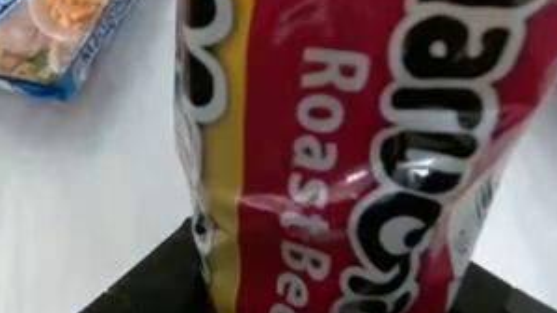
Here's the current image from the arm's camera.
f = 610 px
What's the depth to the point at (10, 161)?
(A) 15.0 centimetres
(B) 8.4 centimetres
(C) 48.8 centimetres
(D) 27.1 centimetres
(D) 27.1 centimetres
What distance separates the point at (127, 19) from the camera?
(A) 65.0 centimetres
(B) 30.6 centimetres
(B) 30.6 centimetres
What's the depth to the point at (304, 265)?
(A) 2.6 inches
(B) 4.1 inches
(A) 2.6 inches
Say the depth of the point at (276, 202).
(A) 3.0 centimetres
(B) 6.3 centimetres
(B) 6.3 centimetres
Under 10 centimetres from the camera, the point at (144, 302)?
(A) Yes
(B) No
(A) Yes
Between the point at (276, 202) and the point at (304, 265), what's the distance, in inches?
0.3 inches
